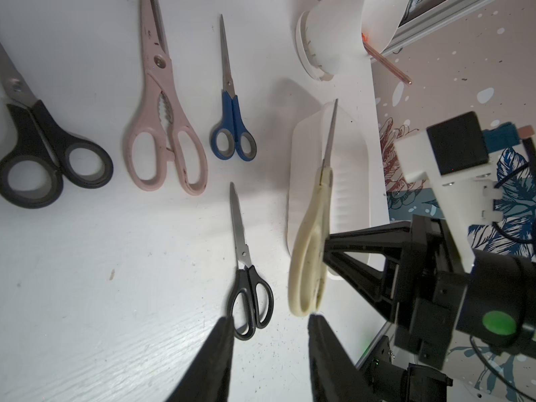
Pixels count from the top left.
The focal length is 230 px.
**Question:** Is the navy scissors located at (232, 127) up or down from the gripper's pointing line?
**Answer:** up

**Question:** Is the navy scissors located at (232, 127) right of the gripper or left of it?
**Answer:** left

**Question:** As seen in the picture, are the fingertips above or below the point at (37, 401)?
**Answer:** above

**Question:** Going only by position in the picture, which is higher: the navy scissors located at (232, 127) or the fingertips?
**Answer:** the navy scissors located at (232, 127)

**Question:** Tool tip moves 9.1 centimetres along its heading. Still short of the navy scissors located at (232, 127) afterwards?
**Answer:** yes

